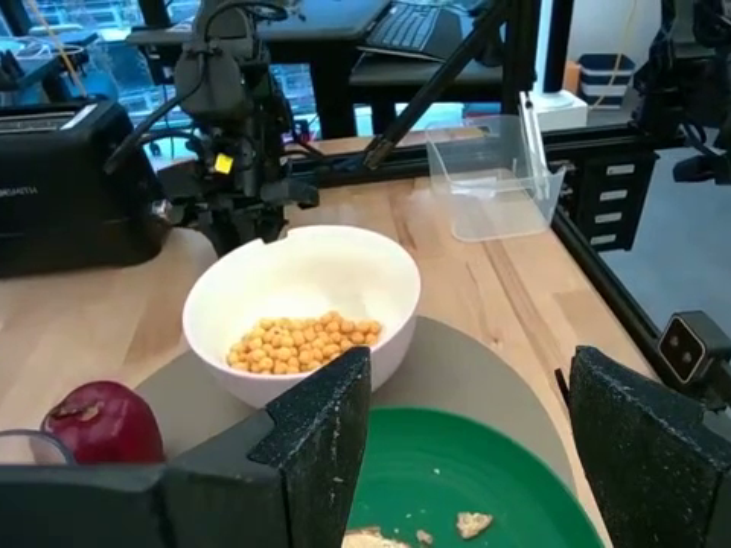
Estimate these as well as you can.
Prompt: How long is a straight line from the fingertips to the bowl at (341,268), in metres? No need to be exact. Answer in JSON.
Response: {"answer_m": 0.36}

